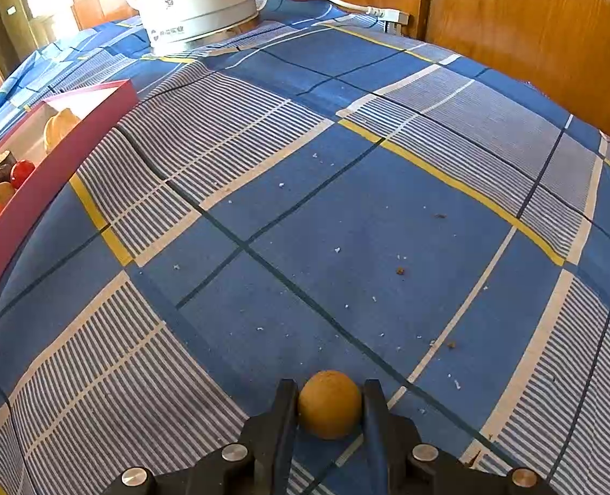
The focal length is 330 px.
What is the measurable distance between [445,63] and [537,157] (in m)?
0.150

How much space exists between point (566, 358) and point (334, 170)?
15.9cm

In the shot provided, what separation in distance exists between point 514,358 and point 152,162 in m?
0.236

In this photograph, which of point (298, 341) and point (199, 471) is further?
point (298, 341)

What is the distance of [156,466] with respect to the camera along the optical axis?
0.100 metres

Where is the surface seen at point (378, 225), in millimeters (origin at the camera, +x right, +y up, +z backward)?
(36, 11, -162)

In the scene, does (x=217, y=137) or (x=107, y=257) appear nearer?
(x=107, y=257)

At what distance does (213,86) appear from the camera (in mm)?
253

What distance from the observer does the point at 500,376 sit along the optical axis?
0.114 meters

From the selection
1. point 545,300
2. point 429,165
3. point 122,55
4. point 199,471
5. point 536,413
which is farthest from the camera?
point 122,55

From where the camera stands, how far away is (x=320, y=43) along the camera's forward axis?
0.298 meters

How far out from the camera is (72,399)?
0.377ft

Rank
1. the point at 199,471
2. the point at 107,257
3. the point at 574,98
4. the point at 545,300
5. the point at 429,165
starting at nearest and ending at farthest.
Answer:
the point at 199,471 → the point at 545,300 → the point at 107,257 → the point at 429,165 → the point at 574,98

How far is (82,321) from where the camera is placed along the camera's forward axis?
0.454 ft

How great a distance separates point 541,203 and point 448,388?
13.4 centimetres

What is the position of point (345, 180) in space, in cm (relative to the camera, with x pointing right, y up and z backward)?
(2.2, 3.8, -18.2)

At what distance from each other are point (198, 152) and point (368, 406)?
18.2 centimetres

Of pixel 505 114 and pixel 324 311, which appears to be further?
pixel 505 114

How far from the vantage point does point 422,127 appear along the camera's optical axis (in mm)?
208

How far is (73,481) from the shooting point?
0.092 m

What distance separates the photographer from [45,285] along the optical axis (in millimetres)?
147

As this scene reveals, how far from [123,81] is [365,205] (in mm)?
235

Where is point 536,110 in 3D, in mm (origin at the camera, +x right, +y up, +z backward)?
(204, 136, -230)
